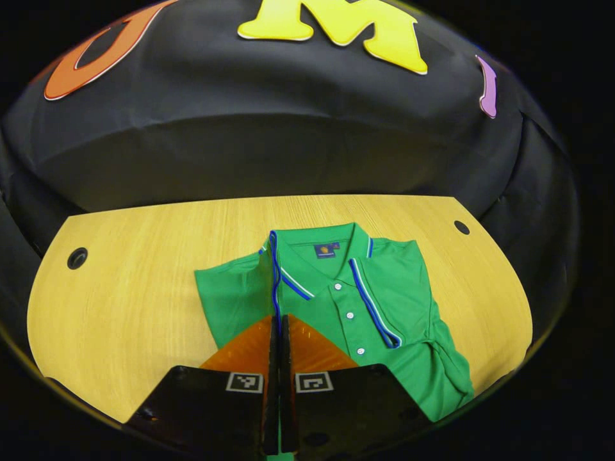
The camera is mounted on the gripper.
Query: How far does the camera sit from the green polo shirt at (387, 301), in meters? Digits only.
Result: 0.227
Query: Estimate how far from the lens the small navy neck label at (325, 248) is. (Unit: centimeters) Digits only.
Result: 29.3
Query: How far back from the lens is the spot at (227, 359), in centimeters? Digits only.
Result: 7.7
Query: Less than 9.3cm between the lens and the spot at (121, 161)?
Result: No.
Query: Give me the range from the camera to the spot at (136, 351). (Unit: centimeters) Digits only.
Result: 12.6
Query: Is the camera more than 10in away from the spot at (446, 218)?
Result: Yes.
